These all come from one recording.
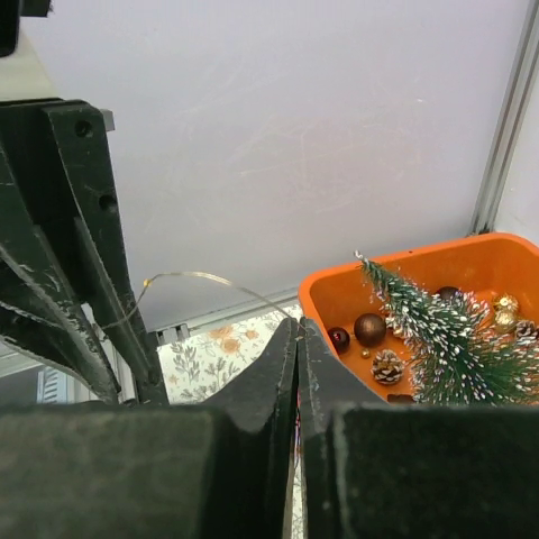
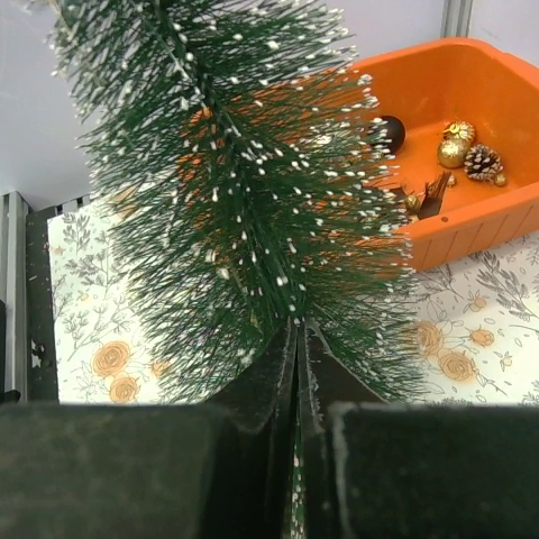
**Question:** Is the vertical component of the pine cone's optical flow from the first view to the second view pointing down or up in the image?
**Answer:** up

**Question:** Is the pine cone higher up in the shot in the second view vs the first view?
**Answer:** yes

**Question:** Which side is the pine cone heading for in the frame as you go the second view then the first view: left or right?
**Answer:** left

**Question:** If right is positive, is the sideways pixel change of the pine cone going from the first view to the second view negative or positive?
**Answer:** positive

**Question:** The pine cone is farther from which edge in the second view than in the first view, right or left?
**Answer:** left

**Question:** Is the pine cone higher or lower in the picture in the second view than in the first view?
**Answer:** higher

